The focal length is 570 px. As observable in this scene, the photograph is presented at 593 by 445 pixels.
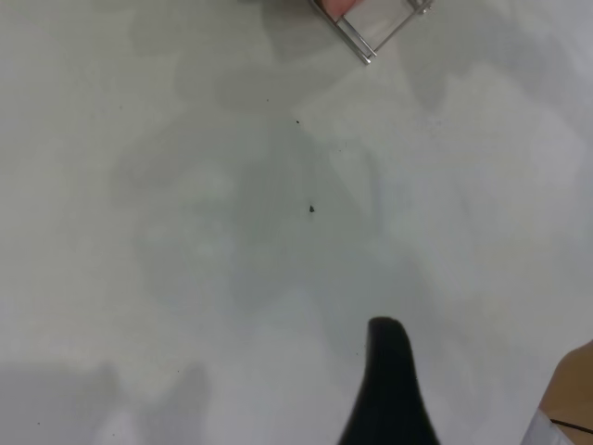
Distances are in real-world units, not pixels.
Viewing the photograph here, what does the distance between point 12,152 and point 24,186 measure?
21 mm

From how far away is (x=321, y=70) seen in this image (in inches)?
16.75

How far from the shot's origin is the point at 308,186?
397 millimetres

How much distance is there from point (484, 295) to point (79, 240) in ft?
0.98

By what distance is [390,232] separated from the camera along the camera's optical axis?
1.376 ft

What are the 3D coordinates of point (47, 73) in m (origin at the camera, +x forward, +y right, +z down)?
(0.339, -0.151, -0.092)

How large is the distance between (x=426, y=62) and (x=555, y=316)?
0.24 metres

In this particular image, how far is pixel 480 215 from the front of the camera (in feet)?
1.52

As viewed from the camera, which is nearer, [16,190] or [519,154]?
[16,190]

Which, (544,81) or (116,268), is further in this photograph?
(544,81)

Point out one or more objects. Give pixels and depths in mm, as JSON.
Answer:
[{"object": "rack", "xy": [362, 44], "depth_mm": 445}]

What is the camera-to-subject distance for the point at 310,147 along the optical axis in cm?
40.6

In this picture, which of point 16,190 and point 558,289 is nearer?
point 16,190

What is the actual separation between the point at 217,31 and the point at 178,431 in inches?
10.29

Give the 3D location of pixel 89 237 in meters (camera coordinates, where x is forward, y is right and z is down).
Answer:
(0.327, -0.122, 0.005)

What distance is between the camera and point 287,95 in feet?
1.34

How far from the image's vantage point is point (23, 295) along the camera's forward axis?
30.5cm

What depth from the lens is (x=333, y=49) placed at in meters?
0.43
